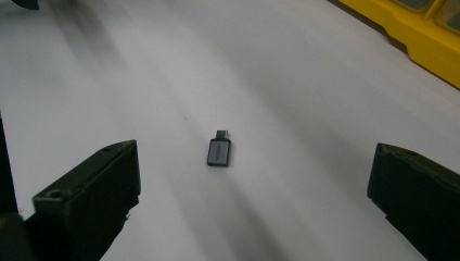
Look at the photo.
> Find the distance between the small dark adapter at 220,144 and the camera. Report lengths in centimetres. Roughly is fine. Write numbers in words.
Sixteen centimetres
